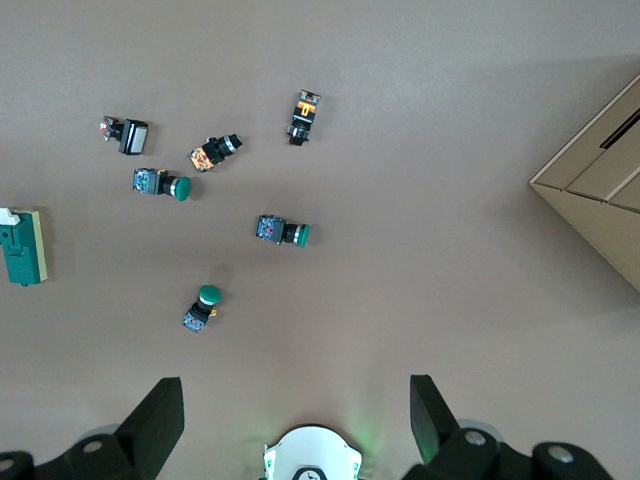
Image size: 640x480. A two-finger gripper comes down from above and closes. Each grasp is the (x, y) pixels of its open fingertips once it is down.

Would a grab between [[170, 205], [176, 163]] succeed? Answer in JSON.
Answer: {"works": true}

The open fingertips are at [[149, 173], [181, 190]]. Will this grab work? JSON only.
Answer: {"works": false, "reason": "too_narrow"}

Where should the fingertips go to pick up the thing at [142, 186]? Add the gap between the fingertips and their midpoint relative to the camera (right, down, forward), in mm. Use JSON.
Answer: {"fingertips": [[164, 198], [167, 164]], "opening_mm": 54, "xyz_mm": [-244, -93, 602]}

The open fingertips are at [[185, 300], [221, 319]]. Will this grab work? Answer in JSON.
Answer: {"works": true}

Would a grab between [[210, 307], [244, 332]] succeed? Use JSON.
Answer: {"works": false, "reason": "finger_hits_object"}

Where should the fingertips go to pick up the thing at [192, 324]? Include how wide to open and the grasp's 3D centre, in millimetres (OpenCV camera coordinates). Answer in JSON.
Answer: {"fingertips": [[180, 306], [230, 302]], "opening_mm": 88, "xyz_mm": [-200, 108, 661]}

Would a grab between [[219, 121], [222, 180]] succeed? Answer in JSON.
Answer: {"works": true}

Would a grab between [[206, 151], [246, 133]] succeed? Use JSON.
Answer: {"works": false, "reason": "finger_hits_object"}

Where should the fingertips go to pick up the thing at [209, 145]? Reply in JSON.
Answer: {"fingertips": [[207, 133], [228, 166]]}

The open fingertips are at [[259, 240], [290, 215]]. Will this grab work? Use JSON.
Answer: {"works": true}

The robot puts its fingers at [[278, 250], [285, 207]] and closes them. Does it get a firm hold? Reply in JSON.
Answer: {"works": true}

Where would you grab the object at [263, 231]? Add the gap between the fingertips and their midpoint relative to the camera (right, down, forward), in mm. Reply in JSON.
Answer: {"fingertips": [[279, 247], [287, 213]], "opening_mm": 58, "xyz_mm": [-62, -18, 620]}

